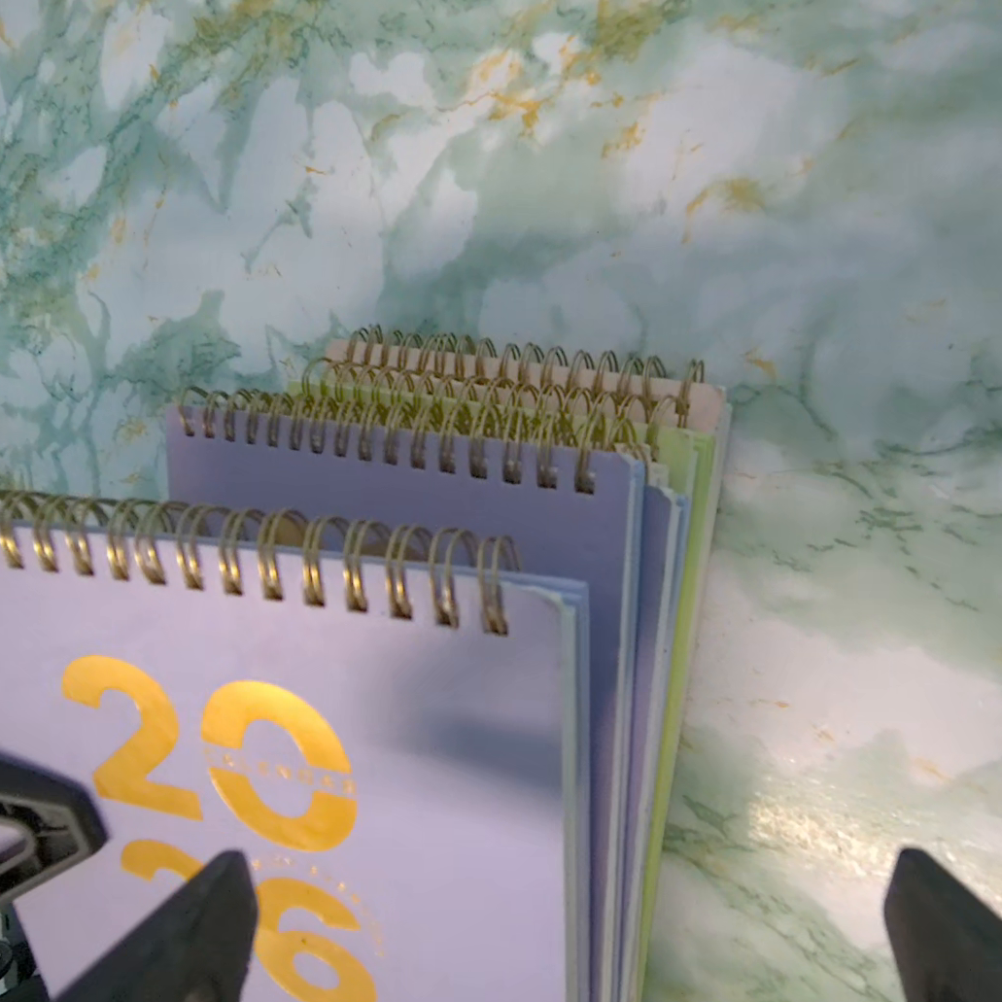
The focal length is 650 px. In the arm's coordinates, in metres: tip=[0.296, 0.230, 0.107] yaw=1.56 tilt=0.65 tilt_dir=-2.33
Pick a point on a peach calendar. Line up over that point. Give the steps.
Peach calendar: at (711, 400)
Spot straight below the gripper: (729, 701)
Gap right in the image ≈ -0.003 m
Gap up in the image ≈ 0.075 m
Image right, in the arm's axes = (cos(yaw), sin(yaw)) = (cos(1.56), sin(1.56)) = (0.011, 1.000)
Image up, in the arm's axes = (-sin(yaw), cos(yaw)) = (-1.000, 0.011)
Move = gap right × image right + gap up × image up = -0.003 × (0.011, 1.000) + 0.075 × (-1.000, 0.011) = (-0.075, -0.002) m
Target = tip + move = (0.296, 0.230) + (-0.075, -0.002) = (0.221, 0.228) m
Distance to move = √((-0.075)² + (-0.002)²) = 0.075 m
Lined up to begin with (within 0.02 m)? 0.075 ≥ 0.02, so no
